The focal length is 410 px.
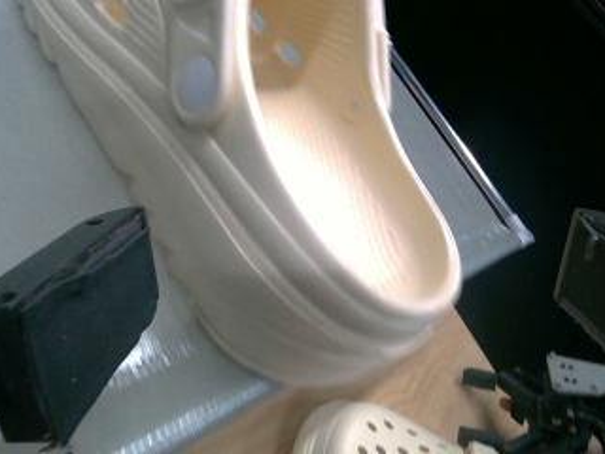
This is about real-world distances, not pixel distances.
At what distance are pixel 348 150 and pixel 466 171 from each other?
0.777ft

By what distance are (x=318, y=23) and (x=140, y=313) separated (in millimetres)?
154

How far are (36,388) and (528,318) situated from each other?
0.734m

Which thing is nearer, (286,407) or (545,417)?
(286,407)

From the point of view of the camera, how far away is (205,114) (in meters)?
0.118

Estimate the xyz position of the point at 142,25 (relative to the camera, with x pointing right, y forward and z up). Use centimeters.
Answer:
(-5.1, 13.5, 6.5)

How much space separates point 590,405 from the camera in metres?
0.384

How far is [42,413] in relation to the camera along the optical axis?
0.201 ft

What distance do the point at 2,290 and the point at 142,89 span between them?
0.320 feet

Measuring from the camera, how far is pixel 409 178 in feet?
0.534

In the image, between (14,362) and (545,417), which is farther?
(545,417)

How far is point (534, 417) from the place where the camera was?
1.423 ft

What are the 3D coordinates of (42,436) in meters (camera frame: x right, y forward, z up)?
(-0.038, 0.063, -0.031)

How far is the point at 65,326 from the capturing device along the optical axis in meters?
0.064

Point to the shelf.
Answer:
(25, 163)

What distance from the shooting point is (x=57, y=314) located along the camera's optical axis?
62 millimetres

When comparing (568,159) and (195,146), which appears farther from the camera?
(568,159)

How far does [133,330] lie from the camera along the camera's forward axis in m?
0.082
